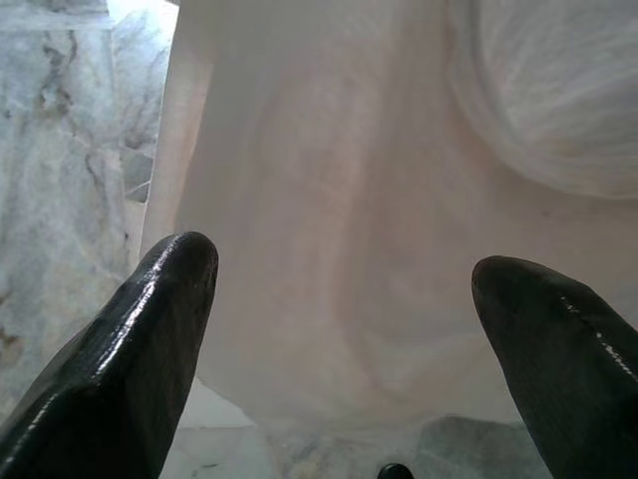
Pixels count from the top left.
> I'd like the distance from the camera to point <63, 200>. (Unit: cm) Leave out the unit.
75.8
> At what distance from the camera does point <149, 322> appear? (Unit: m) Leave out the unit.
0.064
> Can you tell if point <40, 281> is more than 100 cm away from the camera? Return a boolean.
false
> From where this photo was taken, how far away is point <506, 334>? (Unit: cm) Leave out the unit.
8.6
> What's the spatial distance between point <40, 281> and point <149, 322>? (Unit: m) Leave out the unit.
0.779
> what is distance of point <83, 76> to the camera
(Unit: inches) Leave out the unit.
34.9
